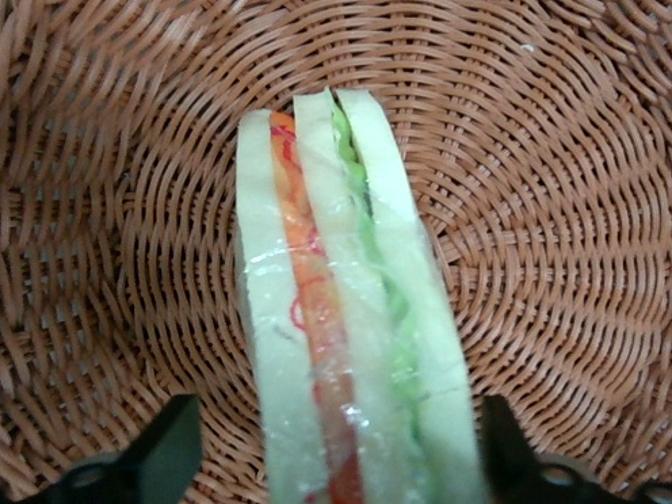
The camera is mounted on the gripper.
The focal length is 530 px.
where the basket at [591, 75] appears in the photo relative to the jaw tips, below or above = above
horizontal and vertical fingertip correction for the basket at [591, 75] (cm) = right: 9; up: 11
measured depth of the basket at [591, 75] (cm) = 19
